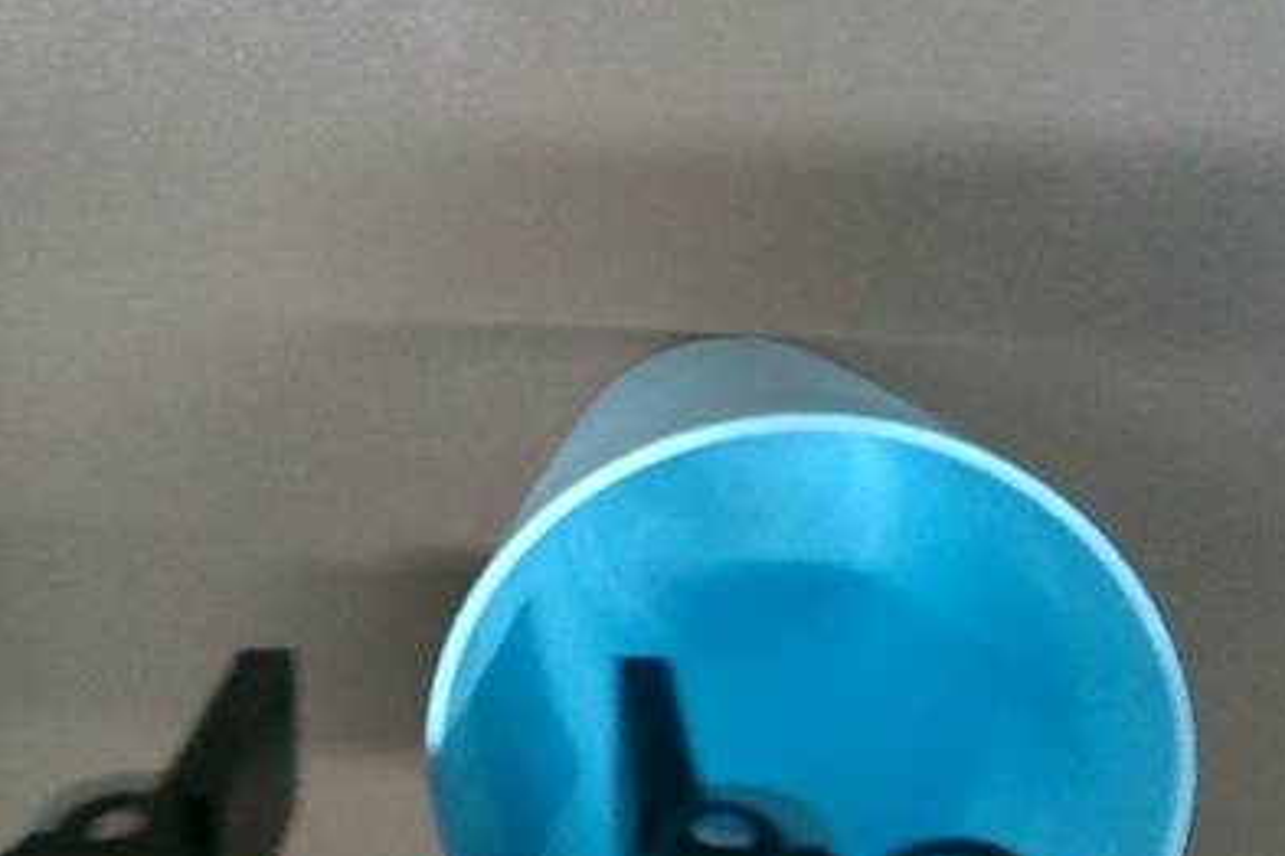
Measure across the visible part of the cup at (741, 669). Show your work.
True size ≈ 7.3 cm
Opposite edges: (425, 720), (1152, 605)
Apparent size = √((1152 − 425)² + (720 − 605)²) = 736 px
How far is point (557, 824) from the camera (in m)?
0.157
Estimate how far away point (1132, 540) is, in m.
0.206
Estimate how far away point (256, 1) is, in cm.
19.9
